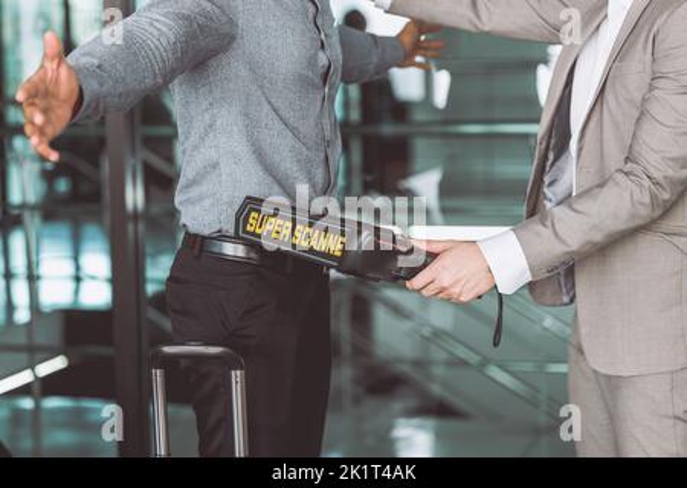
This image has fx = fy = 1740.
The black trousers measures 1.1 feet across.
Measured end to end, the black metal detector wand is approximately 1.3 feet.
